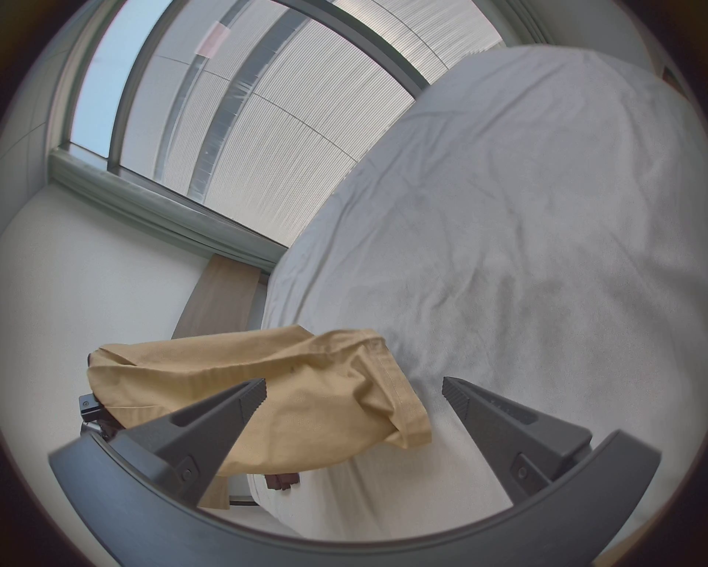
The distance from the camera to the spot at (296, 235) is 1.363 m.
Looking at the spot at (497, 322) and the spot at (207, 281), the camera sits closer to the spot at (497, 322).
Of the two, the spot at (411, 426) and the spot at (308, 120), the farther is the spot at (308, 120).
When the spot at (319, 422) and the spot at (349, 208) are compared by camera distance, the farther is the spot at (349, 208).
